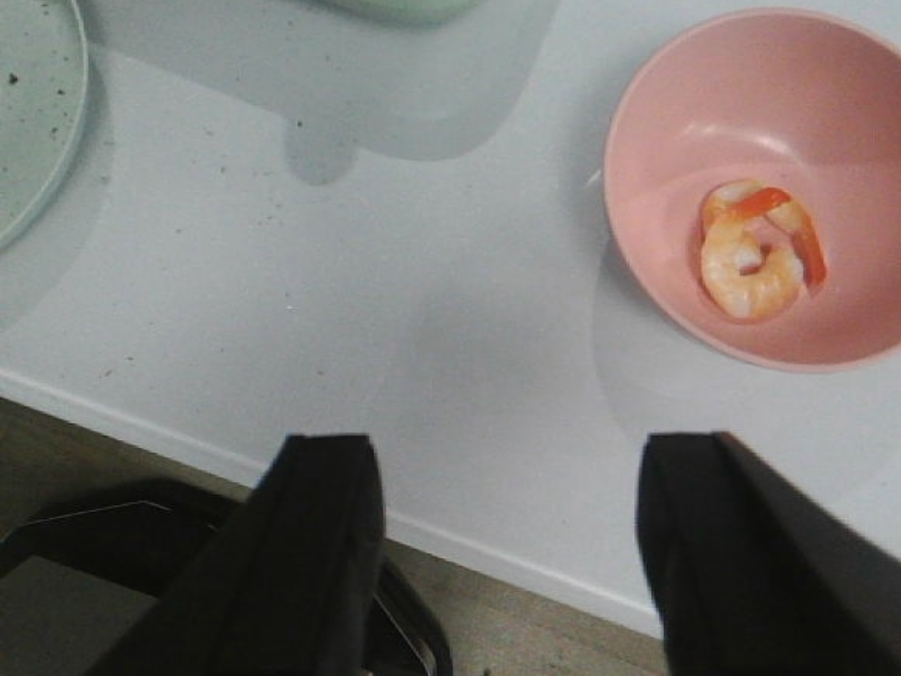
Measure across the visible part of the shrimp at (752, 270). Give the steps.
True size ≈ 5.0 cm
Edge pixels: (752, 193), (752, 318)
Size in the image = 318 - 193 = 125 px
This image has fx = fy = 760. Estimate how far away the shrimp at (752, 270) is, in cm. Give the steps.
Distance = focal length * true size / size in the image = 760 * 5.0 / 125 = 30.4 cm
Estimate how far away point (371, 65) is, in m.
0.34
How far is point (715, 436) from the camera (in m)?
0.11
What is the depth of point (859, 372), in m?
0.32
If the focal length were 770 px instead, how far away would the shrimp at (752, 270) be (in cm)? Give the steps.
Distance = focal length * true size / size in the image = 770 * 5.0 / 125 = 30.8 cm
